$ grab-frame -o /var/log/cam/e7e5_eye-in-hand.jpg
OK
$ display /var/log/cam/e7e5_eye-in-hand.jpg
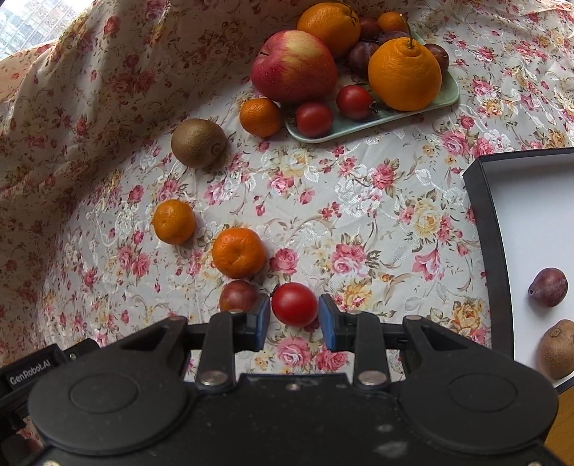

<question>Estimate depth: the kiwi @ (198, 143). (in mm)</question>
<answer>234</answer>
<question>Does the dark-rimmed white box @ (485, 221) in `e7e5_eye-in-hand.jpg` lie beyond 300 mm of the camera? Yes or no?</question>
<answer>No.</answer>
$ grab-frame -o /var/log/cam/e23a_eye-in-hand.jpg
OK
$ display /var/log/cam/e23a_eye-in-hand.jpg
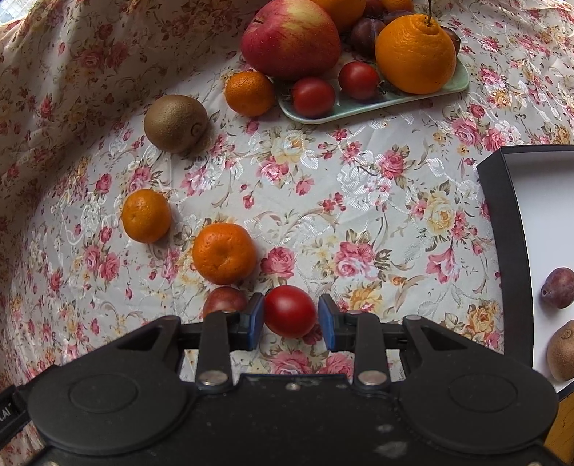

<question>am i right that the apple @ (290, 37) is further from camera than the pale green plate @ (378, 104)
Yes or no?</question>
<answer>No.</answer>
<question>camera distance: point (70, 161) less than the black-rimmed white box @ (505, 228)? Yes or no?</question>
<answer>No.</answer>
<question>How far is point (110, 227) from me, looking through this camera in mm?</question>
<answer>224</answer>
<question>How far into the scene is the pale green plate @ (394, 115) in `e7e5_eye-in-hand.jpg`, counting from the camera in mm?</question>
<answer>220</answer>
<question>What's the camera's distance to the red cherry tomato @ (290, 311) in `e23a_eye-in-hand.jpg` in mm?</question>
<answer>160</answer>
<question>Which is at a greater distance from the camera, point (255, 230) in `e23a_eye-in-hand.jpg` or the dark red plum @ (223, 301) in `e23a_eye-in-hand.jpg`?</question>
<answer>point (255, 230) in `e23a_eye-in-hand.jpg`</answer>
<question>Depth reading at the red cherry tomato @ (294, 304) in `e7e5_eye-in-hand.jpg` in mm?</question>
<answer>195</answer>
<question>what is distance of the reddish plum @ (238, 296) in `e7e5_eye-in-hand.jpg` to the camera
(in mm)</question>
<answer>205</answer>
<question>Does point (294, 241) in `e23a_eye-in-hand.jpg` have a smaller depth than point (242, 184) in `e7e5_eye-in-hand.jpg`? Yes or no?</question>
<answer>Yes.</answer>
